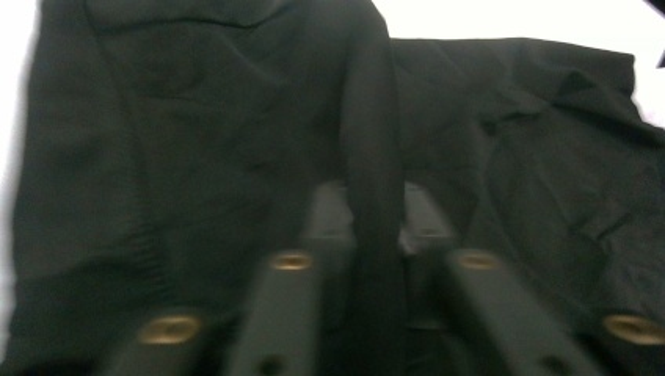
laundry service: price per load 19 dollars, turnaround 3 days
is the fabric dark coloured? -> yes, the fabric is dark, close to black.
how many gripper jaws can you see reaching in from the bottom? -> there are two gripper jaws.
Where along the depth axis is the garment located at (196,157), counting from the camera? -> 0.155 metres
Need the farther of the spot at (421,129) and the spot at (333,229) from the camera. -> The spot at (421,129)
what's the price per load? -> it's 19 dollars per load.
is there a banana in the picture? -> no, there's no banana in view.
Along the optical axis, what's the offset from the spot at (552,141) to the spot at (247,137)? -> -0.051 metres
